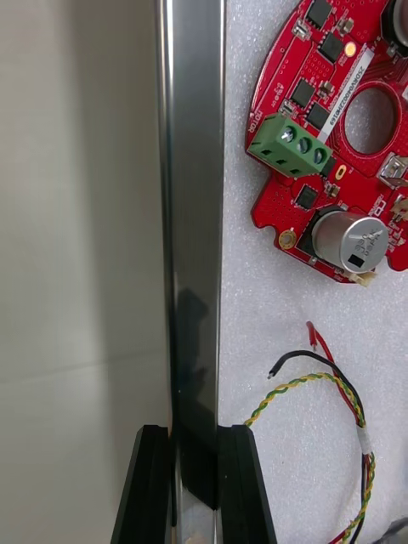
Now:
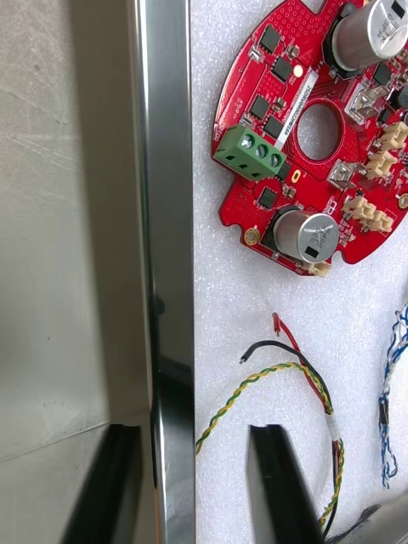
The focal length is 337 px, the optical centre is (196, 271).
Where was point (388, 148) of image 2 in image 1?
out of view
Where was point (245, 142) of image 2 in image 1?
moved
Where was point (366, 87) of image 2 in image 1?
out of view
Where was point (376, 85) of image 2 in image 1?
out of view
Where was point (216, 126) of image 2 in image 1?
moved
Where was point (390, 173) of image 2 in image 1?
out of view
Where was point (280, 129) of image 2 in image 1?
moved
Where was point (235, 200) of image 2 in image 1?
moved
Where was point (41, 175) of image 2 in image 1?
out of view
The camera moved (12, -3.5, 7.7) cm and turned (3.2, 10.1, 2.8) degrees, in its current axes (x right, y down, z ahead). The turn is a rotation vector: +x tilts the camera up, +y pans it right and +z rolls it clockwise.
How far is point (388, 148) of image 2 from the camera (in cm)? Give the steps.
Match in image 1: out of view, so can't triangulate
Depth by eye: about 12.1 cm
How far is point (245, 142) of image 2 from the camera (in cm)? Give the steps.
Match in image 1: it moved, so can't triangulate
Depth by eye: about 9.7 cm
